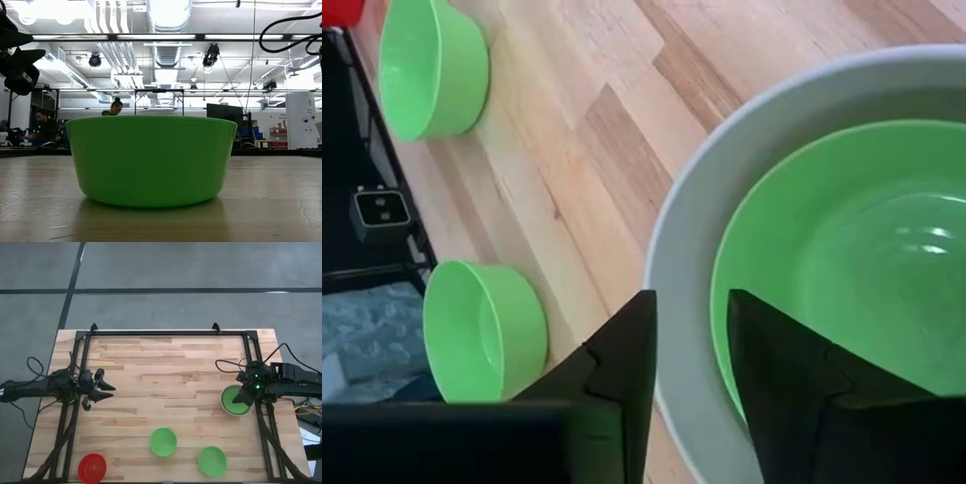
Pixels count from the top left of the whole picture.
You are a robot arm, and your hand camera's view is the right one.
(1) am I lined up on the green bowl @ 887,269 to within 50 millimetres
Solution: No.
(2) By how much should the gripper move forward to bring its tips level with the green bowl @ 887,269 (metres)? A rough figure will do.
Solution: 0.06 metres.
